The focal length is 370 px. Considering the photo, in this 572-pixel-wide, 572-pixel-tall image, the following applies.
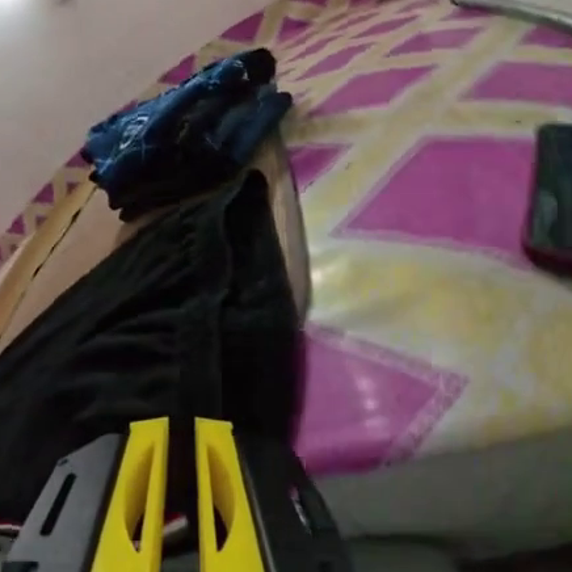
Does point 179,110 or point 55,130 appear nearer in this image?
point 179,110

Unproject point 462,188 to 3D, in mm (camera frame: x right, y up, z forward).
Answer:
(161, 97, 336)

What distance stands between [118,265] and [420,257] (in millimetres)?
457

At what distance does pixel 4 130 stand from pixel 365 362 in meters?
2.827

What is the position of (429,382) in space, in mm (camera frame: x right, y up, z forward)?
(87, -51, 214)

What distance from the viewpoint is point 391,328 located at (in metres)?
0.258

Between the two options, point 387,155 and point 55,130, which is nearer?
point 387,155

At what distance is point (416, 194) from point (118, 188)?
0.484m

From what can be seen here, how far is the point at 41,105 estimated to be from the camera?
6.512 ft

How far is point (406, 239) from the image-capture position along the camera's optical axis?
1.049 feet

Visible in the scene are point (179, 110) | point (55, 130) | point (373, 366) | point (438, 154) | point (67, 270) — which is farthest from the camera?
point (55, 130)

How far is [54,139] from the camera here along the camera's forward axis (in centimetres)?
214.8

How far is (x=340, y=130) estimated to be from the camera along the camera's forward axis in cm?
55.3

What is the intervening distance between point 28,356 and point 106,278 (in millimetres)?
241

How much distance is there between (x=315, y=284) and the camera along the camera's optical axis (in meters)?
0.329

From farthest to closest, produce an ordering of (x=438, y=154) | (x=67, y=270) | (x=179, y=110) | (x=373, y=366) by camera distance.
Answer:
(x=67, y=270) → (x=179, y=110) → (x=438, y=154) → (x=373, y=366)

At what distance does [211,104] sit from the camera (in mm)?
565

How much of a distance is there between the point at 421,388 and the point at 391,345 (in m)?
0.041

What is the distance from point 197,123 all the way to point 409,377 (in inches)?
18.24

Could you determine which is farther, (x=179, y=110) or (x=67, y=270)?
(x=67, y=270)

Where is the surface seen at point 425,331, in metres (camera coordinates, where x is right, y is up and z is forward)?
(0.093, -0.024, 0.244)

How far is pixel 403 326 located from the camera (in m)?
0.255

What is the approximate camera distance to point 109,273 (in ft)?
1.892
